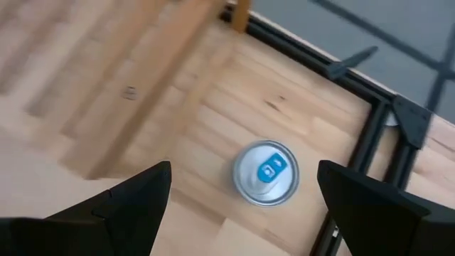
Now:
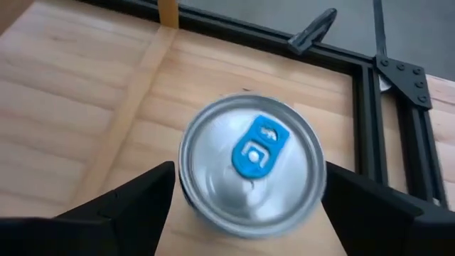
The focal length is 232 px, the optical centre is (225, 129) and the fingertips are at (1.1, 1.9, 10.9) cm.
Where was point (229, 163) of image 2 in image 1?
[255, 172]
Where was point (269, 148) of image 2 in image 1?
[275, 170]
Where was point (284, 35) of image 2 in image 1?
[325, 59]
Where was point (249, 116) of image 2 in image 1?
[272, 151]
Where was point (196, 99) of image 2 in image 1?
[241, 95]
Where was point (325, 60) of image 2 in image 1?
[353, 88]
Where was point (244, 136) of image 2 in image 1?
[266, 161]
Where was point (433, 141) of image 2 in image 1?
[410, 171]
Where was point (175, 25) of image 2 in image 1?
[241, 30]
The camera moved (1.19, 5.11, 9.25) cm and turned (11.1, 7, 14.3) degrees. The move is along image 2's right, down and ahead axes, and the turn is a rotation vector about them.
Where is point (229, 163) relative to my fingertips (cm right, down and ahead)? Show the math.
Match in image 1: (255, 172)
Lens distortion: small
Without the rotation = (255, 172) rotated by (-11.1, -7, -14.3) degrees = (243, 214)
Disparity in y = 214 - 163 = 51 px
Pixels from centre = 214 - 129 = 85 px
Depth = (focal length × move down - pixels from centre × move ahead) / disparity = (232 × 5.11 - 85 × 9.25) / 51 = (1185.52 - 786.25) / 51 = 399.27 / 51 = 7.8 cm
Right of the camera = (x - centre x) × depth / focal length = (229 - 225) × 7.8 / 232 = 0.1 cm
Down from the camera = (y - centre y) × depth / focal length = (163 - 129) × 7.8 / 232 = 1.1 cm
Offset = (right, down, depth) - fingertips = (0.1, 1.1, 7.8) - (1.1, 1.9, 10.9) = (-1.0, -0.8, -3.1) cm
Between the fingers? maybe
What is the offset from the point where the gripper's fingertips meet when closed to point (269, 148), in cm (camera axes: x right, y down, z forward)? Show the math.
Match in image 1: (275, 170)
Lens distortion: small
Without the rotation = (275, 170) rotated by (-11.1, -7, -14.3) degrees = (262, 206)
Disparity in y = 206 - 148 = 58 px
Pixels from centre = 206 - 129 = 77 px
Depth = (focal length × move down - pixels from centre × move ahead) / disparity = (232 × 5.11 - 77 × 9.25) / 58 = (1185.52 - 712.25) / 58 = 473.27 / 58 = 8.2 cm
Right of the camera = (x - centre x) × depth / focal length = (269 - 225) × 8.2 / 232 = 1.6 cm
Down from the camera = (y - centre y) × depth / focal length = (148 - 129) × 8.2 / 232 = 0.7 cm
Offset = (right, down, depth) - fingertips = (1.6, 0.7, 8.2) - (1.1, 1.9, 10.9) = (0.5, -1.2, -2.7) cm
Between the fingers? no
